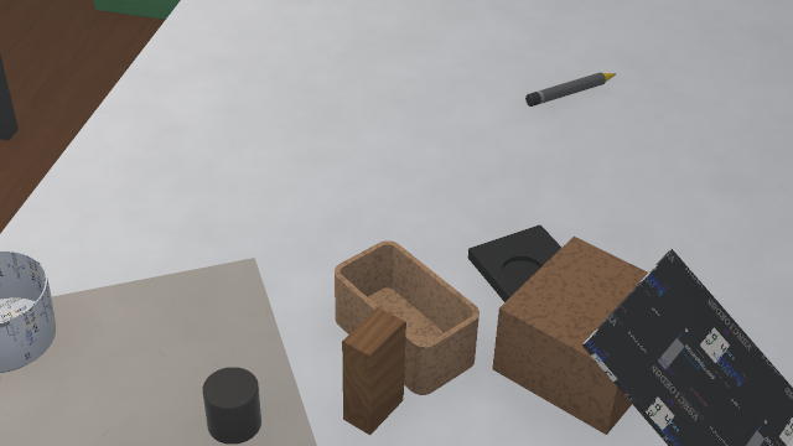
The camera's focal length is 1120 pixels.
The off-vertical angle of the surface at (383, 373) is 0 degrees.
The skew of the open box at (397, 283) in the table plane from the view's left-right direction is 50 degrees.
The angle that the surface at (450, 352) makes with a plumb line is 0 degrees.
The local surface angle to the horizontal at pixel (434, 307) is 90 degrees.
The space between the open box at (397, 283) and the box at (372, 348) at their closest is 0.4 in.
